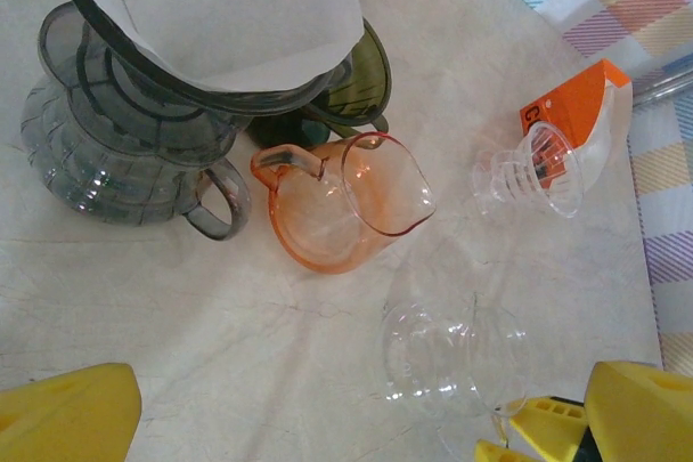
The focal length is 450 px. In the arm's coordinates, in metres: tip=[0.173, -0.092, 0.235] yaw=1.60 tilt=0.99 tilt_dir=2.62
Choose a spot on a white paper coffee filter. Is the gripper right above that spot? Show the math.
White paper coffee filter: at (217, 10)
Going straight down, the gripper lands at: (119, 380)
Gap right in the image ≈ -0.014 m, ignoring height (the point only appears right of the landing spot because of the viewpoint)
Gap up in the image ≈ 0.150 m
Image right, in the arm's axes = (cos(yaw), sin(yaw)) = (cos(1.60), sin(1.60)) = (-0.029, 1.000)
Image up, in the arm's axes = (-sin(yaw), cos(yaw)) = (-1.000, -0.029)
Move = gap right × image right + gap up × image up = -0.014 × (-0.029, 1.000) + 0.150 × (-1.000, -0.029) = (-0.150, -0.018) m
Goal = tip + move = (0.173, -0.092) + (-0.150, -0.018) = (0.023, -0.110) m
Length of the move = √((-0.150)² + (-0.018)²) = 0.151 m
Lined up (within 0.02 m)? 0.151 ≥ 0.02, so no
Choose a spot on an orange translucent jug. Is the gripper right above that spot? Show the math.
Orange translucent jug: at (342, 210)
Going straight down, the gripper lands at: (119, 380)
Gap right in the image ≈ 0.104 m
Gap up in the image ≈ 0.105 m
Image right, in the arm's axes = (cos(yaw), sin(yaw)) = (cos(1.60), sin(1.60)) = (-0.029, 1.000)
Image up, in the arm's axes = (-sin(yaw), cos(yaw)) = (-1.000, -0.029)
Move = gap right × image right + gap up × image up = 0.104 × (-0.029, 1.000) + 0.105 × (-1.000, -0.029) = (-0.108, 0.101) m
Goal = tip + move = (0.173, -0.092) + (-0.108, 0.101) = (0.065, 0.009) m
Length of the move = √((-0.108)² + 0.101²) = 0.148 m
Lined up (within 0.02 m)? 0.148 ≥ 0.02, so no
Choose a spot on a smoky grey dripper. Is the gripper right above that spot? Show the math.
Smoky grey dripper: at (108, 142)
Going straight down, the gripper lands at: (119, 380)
Gap right in the image ≈ -0.039 m
Gap up in the image ≈ 0.098 m
Image right, in the arm's axes = (cos(yaw), sin(yaw)) = (cos(1.60), sin(1.60)) = (-0.029, 1.000)
Image up, in the arm's axes = (-sin(yaw), cos(yaw)) = (-1.000, -0.029)
Move = gap right × image right + gap up × image up = -0.039 × (-0.029, 1.000) + 0.098 × (-1.000, -0.029) = (-0.097, -0.042) m
Goal = tip + move = (0.173, -0.092) + (-0.097, -0.042) = (0.076, -0.134) m
Length of the move = √((-0.097)² + (-0.042)²) = 0.106 m
Lined up (within 0.02 m)? 0.106 ≥ 0.02, so no
